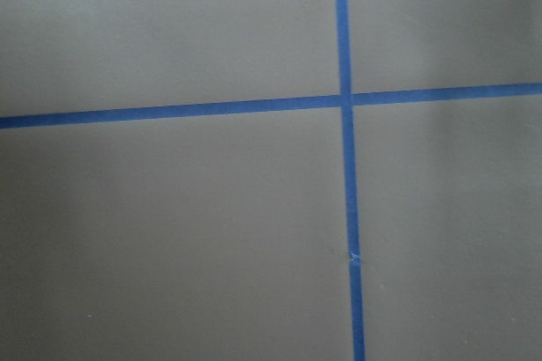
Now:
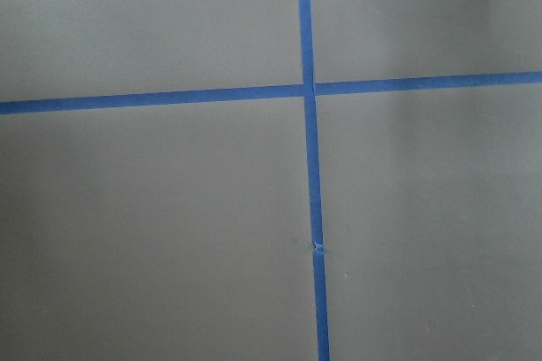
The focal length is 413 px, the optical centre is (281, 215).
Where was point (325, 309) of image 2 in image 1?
[360, 319]
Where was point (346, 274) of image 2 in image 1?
[382, 285]
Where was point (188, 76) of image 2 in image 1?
[227, 88]
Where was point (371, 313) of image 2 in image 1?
[407, 324]
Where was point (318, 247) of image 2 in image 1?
[354, 257]
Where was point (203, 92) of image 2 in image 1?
[241, 103]
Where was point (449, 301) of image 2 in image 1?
[487, 313]
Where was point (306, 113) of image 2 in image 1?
[343, 124]
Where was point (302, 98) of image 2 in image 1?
[339, 109]
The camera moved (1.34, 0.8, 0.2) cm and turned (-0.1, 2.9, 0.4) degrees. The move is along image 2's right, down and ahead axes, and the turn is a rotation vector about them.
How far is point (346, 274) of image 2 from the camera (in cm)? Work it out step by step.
In image 1: (382, 285)
Lens distortion: small
Without the rotation = (382, 285) rotated by (0.1, -2.9, -0.4) degrees = (361, 283)
Disparity in x = 361 − 346 = 15 px
Pixels from centre = 361 − 281 = 80 px
Depth = (focal length × move right − pixels from centre × move ahead) / disparity = (413 × 1.34 − 80 × 0.2) / 15 = (553.42 − 16) / 15 = 537.42 / 15 = 35.8 cm
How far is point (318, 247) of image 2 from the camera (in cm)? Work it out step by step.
In image 1: (354, 257)
Lens distortion: small
Without the rotation = (354, 257) rotated by (0.1, -2.9, -0.4) degrees = (333, 256)
Disparity in x = 333 − 318 = 15 px
Pixels from centre = 333 − 281 = 52 px
Depth = (focal length × move right − pixels from centre × move ahead) / disparity = (413 × 1.34 − 52 × 0.2) / 15 = (553.42 − 10.4) / 15 = 543.02 / 15 = 36.2 cm
